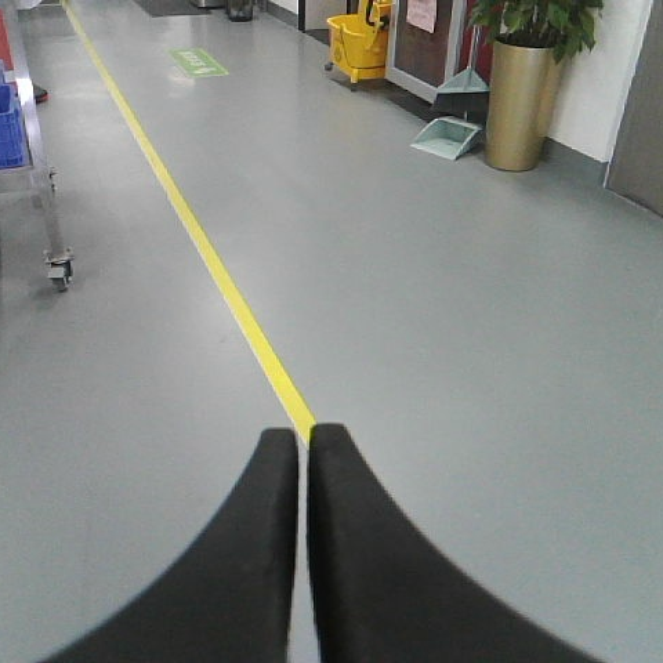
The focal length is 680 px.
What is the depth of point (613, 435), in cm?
159.3
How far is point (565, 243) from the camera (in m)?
2.42
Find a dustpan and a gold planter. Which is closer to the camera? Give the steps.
Dustpan: at (445, 136), depth ~ 325.4 cm
Gold planter: at (518, 104), depth ~ 284.6 cm
Compare the depths: 284.6 < 325.4
Closer to the camera: gold planter
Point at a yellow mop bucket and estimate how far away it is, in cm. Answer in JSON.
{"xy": [358, 46], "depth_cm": 392.1}
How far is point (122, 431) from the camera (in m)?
1.57
